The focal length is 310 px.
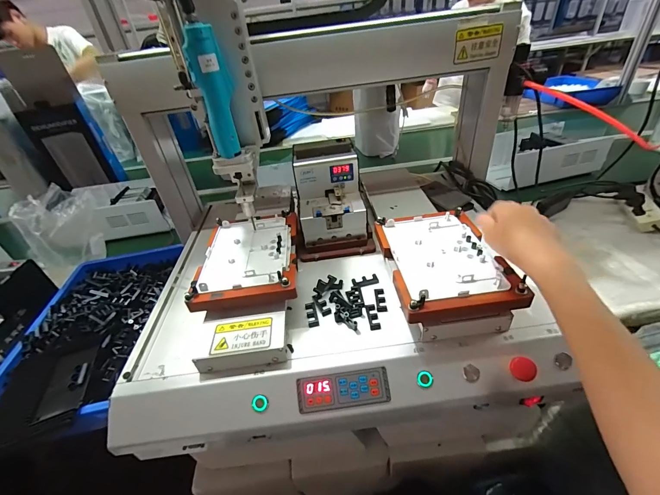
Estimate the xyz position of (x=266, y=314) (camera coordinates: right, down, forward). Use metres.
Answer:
(-0.092, 0.097, 0.448)

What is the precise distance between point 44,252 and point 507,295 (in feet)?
3.523

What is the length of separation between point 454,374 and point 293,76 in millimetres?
726

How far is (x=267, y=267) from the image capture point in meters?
0.483

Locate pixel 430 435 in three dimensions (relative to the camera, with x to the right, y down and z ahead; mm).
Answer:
(205, 385, 632)

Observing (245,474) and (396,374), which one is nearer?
(396,374)

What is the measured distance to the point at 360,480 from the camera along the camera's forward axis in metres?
0.634

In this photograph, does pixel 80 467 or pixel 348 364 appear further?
pixel 80 467

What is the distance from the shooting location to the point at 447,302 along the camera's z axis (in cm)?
39.1

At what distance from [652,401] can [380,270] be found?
349 millimetres

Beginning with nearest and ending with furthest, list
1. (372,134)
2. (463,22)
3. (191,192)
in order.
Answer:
(463,22) → (191,192) → (372,134)

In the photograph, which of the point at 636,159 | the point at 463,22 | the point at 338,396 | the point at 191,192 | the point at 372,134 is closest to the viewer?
the point at 338,396

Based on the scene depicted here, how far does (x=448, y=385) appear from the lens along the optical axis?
396 mm

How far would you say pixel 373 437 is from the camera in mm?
620

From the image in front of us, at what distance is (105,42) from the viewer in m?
0.598

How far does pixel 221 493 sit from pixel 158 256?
0.566 meters

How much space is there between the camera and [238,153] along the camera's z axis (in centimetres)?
47.7

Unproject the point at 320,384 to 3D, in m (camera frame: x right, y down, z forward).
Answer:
(-0.012, 0.177, 0.398)

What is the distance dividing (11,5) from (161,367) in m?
2.208

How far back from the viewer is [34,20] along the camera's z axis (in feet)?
5.589

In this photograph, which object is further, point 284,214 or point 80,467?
point 80,467

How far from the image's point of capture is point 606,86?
151.1cm

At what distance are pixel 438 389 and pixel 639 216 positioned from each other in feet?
2.482
